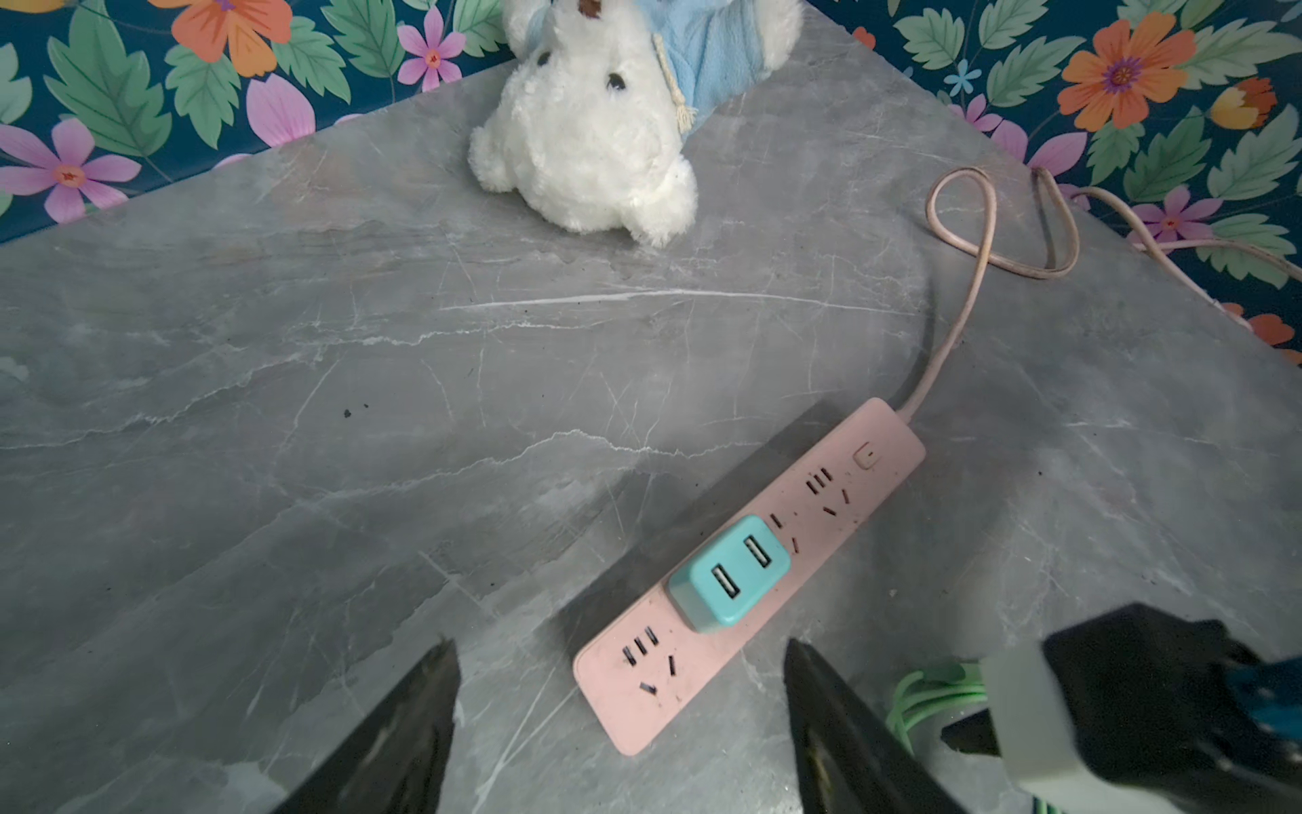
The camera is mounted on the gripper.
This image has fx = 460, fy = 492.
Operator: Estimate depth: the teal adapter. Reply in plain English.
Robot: From the viewpoint of this photo, the teal adapter is 0.177 meters away.
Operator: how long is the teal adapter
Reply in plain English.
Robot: In real life, the teal adapter is about 0.049 meters long.
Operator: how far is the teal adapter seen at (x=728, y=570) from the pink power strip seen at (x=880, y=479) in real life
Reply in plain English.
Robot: The real-world distance between the pink power strip and the teal adapter is approximately 0.130 meters.
